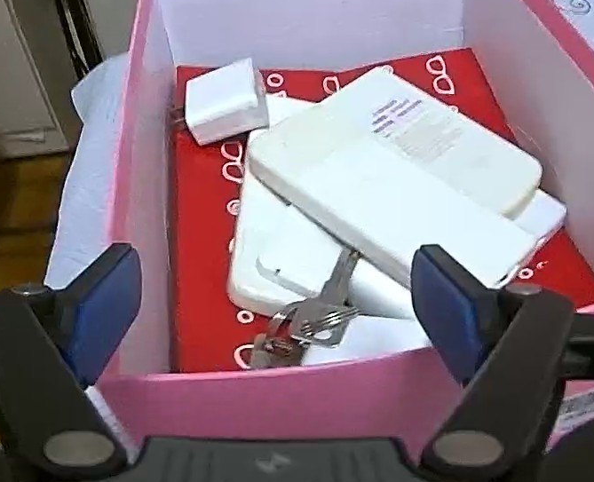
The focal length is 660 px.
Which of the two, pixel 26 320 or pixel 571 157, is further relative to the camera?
pixel 571 157

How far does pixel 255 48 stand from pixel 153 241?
0.625 ft

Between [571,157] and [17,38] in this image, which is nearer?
[571,157]

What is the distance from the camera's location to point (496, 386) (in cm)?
7.9

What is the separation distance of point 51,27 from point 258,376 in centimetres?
137.1

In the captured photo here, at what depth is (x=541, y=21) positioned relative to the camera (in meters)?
0.31

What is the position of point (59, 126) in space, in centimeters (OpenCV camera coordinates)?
(-53.8, -24.6, 141.8)

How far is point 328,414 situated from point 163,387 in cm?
5.0

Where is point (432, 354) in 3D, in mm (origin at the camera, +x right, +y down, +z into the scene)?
(37, 32, 179)

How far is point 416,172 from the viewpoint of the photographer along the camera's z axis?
313 mm

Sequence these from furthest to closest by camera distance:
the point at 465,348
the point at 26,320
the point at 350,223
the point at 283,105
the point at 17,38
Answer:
the point at 17,38 > the point at 283,105 > the point at 350,223 > the point at 465,348 > the point at 26,320

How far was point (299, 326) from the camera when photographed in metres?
0.28

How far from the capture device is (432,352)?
17.8 centimetres

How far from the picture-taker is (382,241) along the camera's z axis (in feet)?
0.93

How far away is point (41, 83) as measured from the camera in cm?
132.4

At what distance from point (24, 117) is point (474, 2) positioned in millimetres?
1230

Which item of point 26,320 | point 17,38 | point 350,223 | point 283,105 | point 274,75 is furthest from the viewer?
point 17,38

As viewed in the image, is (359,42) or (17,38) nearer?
(359,42)

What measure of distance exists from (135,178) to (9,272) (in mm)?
1150

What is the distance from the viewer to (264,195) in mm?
329

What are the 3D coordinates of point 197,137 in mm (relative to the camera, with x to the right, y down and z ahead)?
(-55, -57, 359)

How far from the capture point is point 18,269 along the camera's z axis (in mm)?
1289

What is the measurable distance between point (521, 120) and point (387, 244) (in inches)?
5.70
